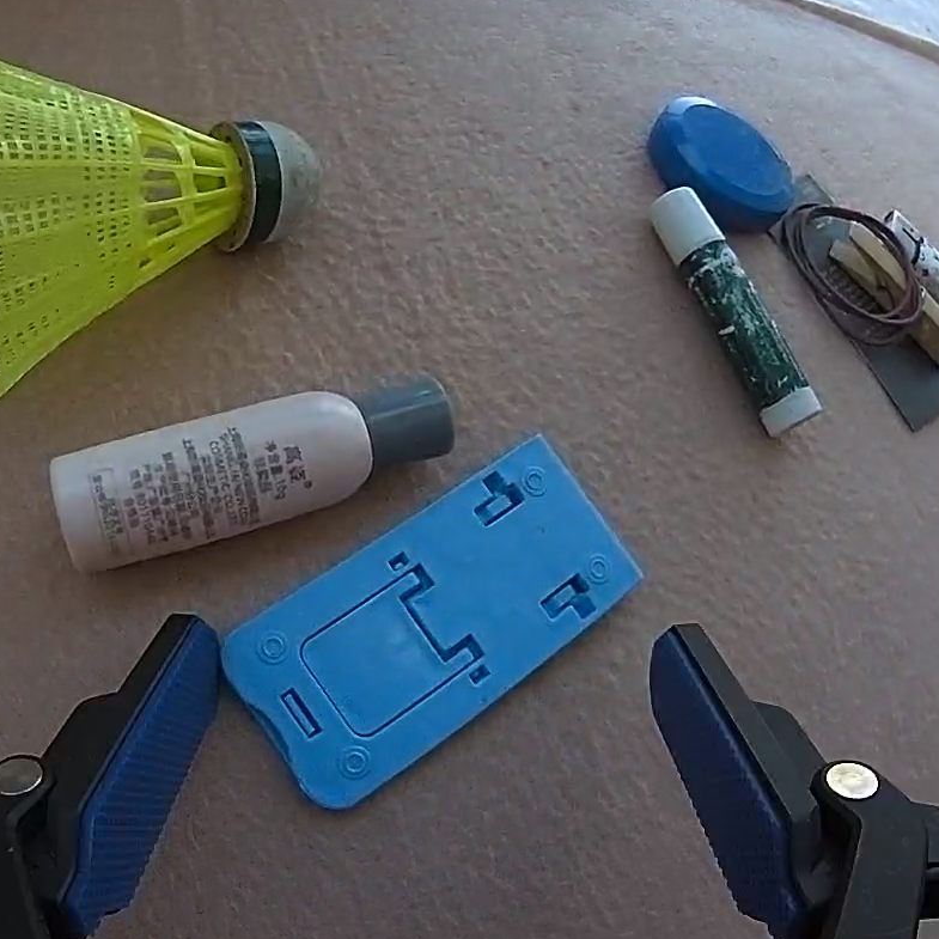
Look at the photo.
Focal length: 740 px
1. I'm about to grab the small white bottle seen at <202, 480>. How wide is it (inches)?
0.8
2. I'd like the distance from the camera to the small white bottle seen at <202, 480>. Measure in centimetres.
11.5
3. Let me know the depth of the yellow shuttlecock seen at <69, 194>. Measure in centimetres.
10.1
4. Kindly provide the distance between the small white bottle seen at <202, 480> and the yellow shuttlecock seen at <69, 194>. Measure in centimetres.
5.1
